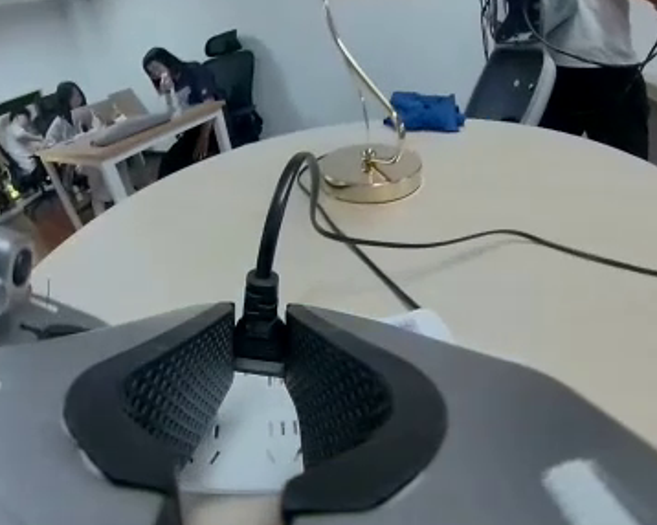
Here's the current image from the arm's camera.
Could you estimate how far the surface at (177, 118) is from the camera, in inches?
Approximately 37.3in.

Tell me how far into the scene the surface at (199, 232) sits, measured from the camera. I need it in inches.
Approximately 12.9in.

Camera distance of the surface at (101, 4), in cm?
Approximately 138.9cm.

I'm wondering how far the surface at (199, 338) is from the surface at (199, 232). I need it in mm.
Approximately 277mm.

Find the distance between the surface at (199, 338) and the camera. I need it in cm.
Approximately 8.6cm.

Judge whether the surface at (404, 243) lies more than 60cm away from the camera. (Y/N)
N.

